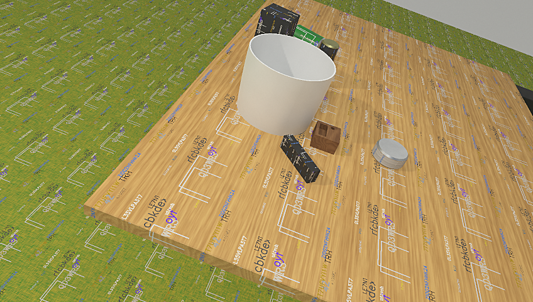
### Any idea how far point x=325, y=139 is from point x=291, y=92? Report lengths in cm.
14.9 cm

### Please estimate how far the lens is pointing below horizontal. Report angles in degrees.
39°

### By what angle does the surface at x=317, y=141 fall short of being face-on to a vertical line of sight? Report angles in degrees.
90°

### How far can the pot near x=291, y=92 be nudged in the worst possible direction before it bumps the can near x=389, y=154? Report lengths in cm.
17.0 cm

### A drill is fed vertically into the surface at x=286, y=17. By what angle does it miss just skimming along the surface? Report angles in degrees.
89°

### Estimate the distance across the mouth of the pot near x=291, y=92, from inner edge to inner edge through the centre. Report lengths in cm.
20.7 cm

